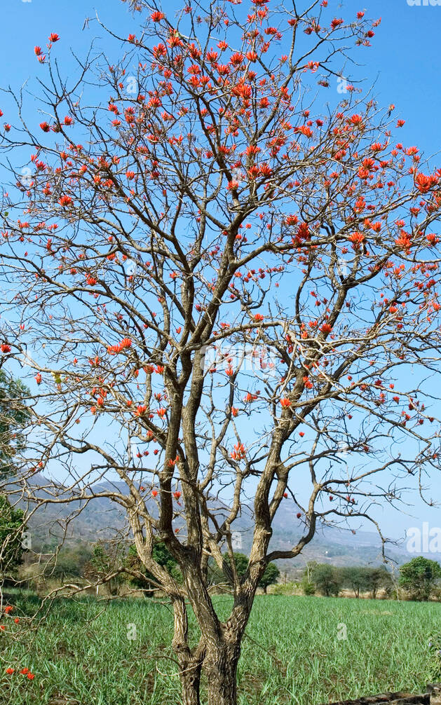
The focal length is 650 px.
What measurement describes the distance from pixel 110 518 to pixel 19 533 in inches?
62.9

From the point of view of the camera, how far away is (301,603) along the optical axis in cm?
1949

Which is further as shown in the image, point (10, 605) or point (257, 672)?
point (257, 672)

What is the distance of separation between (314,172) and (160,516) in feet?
8.21

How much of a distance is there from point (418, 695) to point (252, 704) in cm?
199

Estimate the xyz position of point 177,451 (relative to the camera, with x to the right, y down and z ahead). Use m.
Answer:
(-0.27, 0.64, 4.13)

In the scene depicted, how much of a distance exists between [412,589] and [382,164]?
28.1 m

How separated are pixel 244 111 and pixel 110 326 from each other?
158cm

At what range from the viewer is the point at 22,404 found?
4.34 m

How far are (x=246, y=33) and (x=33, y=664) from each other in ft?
22.7

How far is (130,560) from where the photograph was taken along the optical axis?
6.05 meters

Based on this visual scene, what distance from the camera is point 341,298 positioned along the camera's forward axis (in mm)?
4980

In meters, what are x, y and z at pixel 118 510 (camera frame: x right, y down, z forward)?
(-0.73, 1.13, 4.61)

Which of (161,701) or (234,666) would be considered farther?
(161,701)

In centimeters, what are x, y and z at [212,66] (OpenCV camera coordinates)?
(-4, -169, 398)

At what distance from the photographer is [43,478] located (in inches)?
162

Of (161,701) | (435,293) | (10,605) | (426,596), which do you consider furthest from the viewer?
(426,596)

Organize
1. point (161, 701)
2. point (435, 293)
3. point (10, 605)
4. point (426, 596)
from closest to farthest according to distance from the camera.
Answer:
point (10, 605) → point (435, 293) → point (161, 701) → point (426, 596)

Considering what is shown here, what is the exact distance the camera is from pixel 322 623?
12.2 metres

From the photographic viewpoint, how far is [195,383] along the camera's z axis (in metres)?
4.64

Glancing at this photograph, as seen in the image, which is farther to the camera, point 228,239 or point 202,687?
point 202,687

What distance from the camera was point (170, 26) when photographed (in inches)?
160

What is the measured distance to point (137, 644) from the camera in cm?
881
